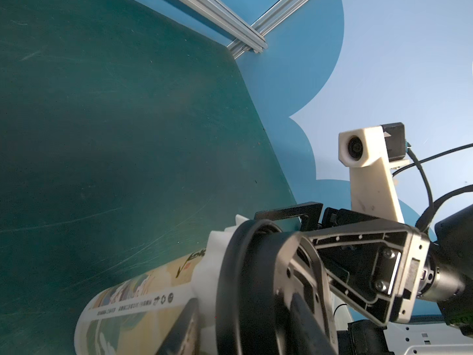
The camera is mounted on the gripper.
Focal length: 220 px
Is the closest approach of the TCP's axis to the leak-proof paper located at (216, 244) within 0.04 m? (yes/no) Yes.
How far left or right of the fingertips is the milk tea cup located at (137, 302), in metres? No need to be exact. Left: 0.06 m.
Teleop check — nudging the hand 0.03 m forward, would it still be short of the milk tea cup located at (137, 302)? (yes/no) No.
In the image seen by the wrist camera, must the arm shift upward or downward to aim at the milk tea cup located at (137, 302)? Down.
